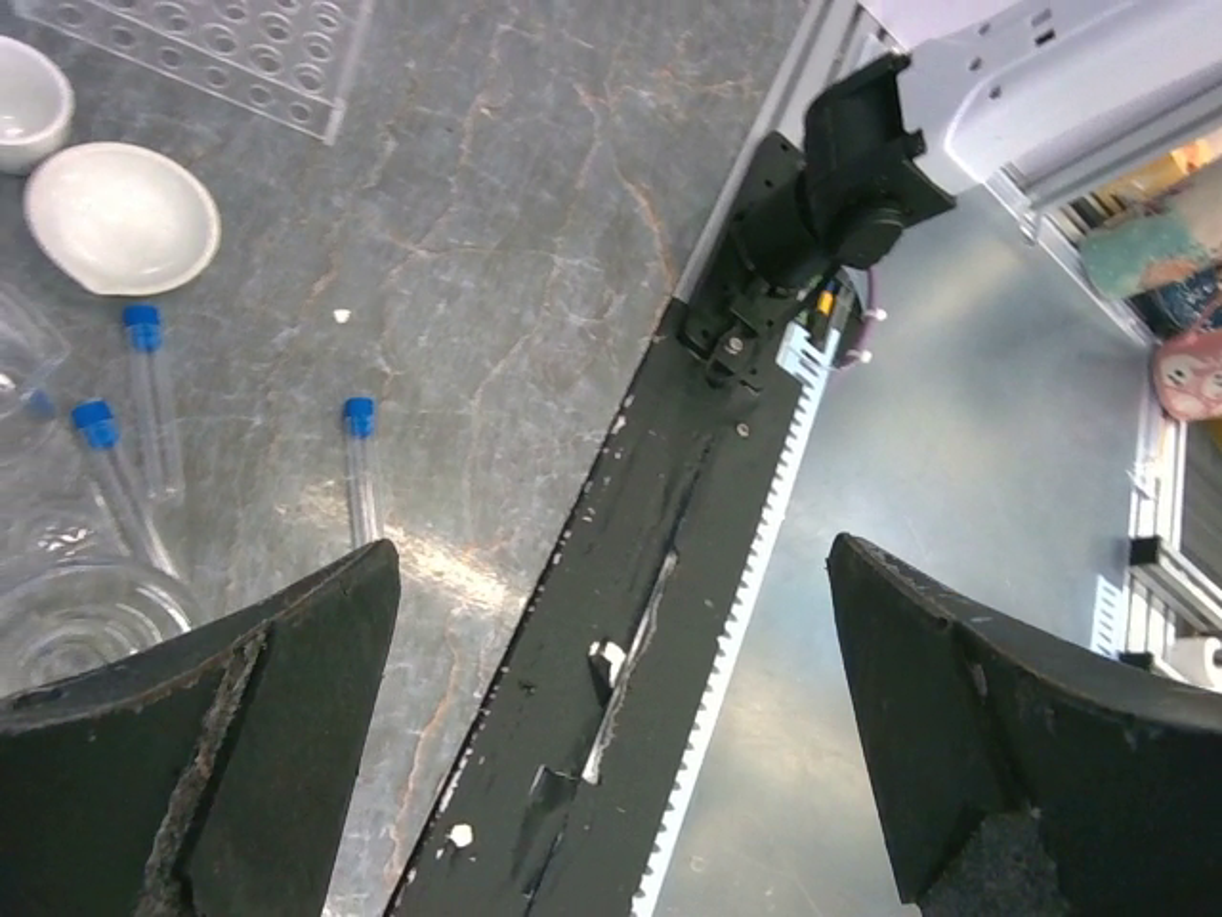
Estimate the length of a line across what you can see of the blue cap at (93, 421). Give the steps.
Real size: about 1.9 cm
Endpoints: (87, 401), (102, 448)
Size in the image = sqrt((102 - 87)^2 + (448 - 401)^2) = 49 px
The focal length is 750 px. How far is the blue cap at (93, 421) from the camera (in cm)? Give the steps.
Distance from the camera = focal length * real size / size in the image = 750 * 1.9 / 49 = 29.1 cm
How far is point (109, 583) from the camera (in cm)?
29.3
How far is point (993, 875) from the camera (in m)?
0.084
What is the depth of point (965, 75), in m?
0.351
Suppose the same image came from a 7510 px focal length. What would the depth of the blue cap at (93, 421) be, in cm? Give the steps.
Distance from the camera = focal length * real size / size in the image = 7510 * 1.9 / 49 = 291.2 cm
